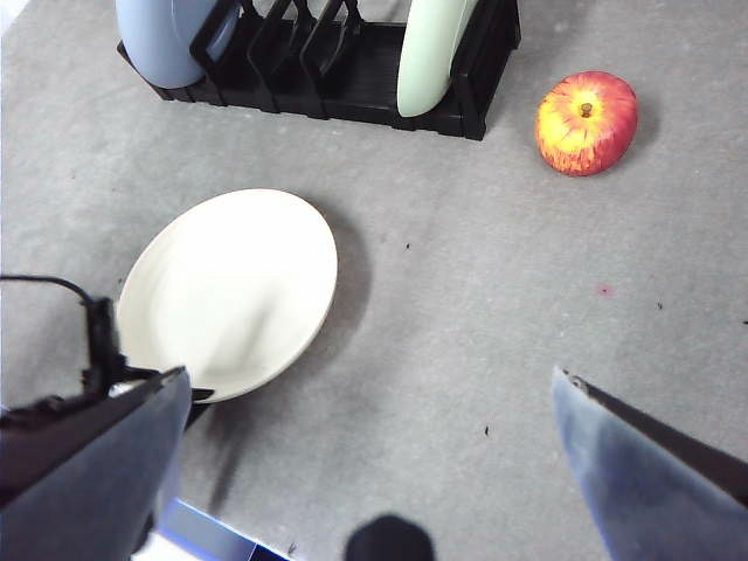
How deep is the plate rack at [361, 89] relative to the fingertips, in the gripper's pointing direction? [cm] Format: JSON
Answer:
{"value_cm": 44.5}
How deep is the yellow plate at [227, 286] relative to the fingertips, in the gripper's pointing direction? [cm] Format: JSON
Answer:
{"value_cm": 33.6}
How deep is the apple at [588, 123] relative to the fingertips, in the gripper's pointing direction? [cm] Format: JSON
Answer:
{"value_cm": 27.2}
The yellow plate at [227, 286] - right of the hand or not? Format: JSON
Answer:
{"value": false}
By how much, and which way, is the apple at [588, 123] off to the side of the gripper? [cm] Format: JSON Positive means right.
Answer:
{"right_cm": 14.5}
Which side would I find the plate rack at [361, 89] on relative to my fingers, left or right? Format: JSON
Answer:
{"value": "left"}
